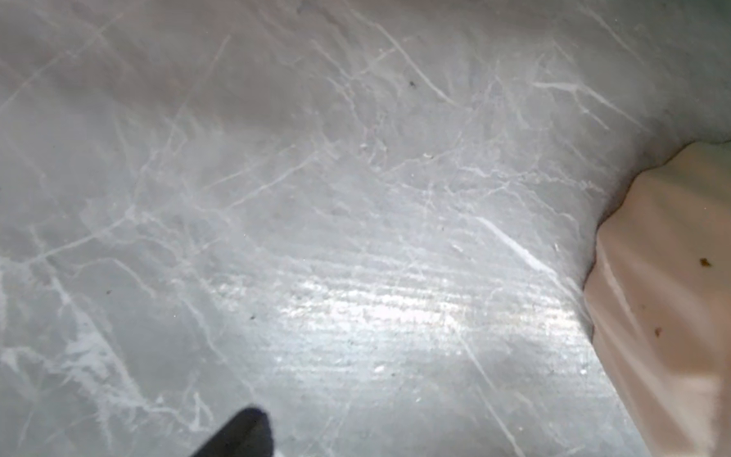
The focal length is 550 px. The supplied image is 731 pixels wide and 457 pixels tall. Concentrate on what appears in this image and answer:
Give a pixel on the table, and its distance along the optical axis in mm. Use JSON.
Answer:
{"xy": [87, 69], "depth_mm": 156}

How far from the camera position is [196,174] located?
0.164 m

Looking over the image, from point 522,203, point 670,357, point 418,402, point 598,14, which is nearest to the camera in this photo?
point 670,357

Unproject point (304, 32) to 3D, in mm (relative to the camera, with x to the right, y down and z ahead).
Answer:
(-15, -49, 149)

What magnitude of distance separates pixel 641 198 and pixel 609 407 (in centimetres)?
7.8

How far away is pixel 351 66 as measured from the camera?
15.1cm

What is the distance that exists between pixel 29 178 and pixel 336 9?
8.6cm

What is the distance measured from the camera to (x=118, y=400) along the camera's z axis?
0.191 meters

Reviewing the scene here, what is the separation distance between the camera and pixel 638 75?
0.483 feet

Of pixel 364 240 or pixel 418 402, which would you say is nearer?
pixel 364 240

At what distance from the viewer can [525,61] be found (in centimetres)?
14.8

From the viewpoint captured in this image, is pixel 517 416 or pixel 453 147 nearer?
pixel 453 147

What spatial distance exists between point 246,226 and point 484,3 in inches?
3.45

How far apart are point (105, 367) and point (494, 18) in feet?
0.464

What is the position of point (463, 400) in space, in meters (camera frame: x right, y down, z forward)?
(0.034, 0.052, 0.190)

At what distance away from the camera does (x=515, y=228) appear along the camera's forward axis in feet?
0.547

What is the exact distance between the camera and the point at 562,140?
15.6 centimetres

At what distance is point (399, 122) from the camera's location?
6.15 inches
